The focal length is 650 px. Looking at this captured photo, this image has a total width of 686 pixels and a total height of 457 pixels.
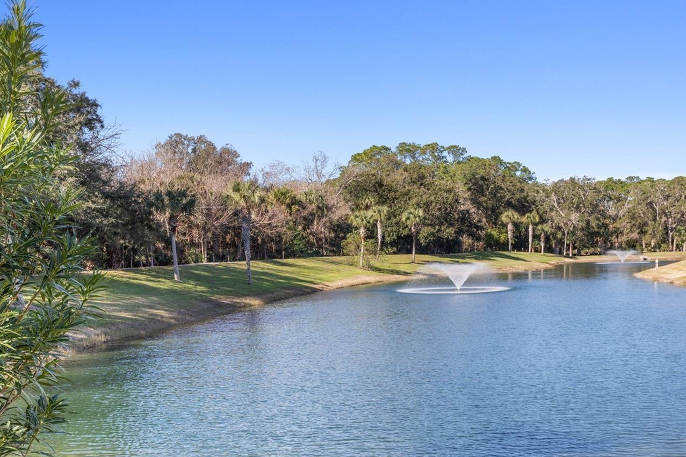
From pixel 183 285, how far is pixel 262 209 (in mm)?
27794

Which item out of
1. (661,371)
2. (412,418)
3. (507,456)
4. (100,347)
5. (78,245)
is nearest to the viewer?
(78,245)

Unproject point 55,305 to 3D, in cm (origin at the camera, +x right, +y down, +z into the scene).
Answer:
(-333, 90, 758)

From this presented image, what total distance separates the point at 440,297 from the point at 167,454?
41872 millimetres

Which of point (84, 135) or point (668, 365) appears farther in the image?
point (84, 135)

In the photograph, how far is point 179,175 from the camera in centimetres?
7367

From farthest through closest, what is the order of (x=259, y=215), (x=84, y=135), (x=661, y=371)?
(x=259, y=215)
(x=84, y=135)
(x=661, y=371)

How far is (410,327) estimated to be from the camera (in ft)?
129

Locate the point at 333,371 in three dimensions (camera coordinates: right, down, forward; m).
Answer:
(-0.38, 5.92, 26.73)

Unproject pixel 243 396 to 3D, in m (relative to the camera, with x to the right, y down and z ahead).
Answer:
(-3.57, 5.99, 23.13)

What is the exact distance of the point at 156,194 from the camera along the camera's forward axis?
52599 millimetres

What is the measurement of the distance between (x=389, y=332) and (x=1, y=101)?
3112 centimetres

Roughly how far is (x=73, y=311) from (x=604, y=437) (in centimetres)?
1486

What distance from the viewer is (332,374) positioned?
26201 millimetres

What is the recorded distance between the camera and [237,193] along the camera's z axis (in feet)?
204

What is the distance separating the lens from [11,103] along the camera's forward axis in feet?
24.8

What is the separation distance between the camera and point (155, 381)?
2557cm

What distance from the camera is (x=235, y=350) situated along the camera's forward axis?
1270 inches

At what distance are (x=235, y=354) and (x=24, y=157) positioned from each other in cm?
2553

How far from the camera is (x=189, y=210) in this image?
55.7m

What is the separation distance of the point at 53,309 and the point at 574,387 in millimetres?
19804

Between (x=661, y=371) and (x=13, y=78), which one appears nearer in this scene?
(x=13, y=78)

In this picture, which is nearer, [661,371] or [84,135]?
[661,371]
